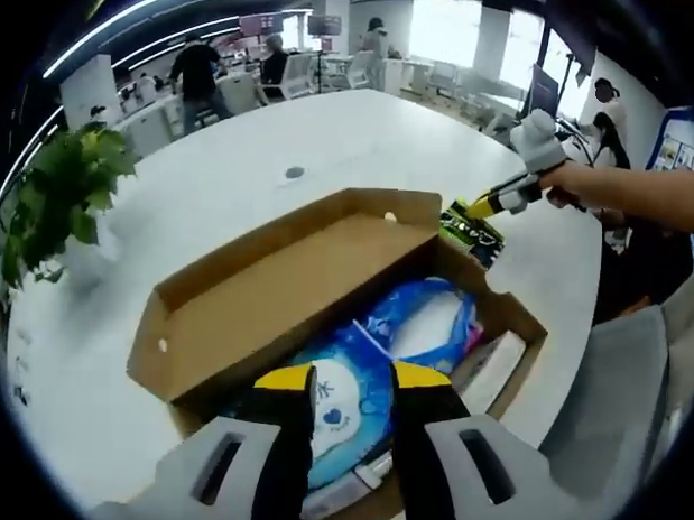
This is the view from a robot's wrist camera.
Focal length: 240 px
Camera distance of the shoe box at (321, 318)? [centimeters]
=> Roughly 17.9 centimeters.
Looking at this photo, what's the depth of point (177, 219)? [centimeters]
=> Depth: 36.6 centimeters.
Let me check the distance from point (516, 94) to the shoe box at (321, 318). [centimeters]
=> Just about 486.6 centimeters.
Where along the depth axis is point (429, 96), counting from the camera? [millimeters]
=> That's 3643 millimeters.
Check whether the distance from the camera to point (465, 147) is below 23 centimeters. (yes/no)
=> no
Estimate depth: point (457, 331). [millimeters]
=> Maybe 193 millimeters.
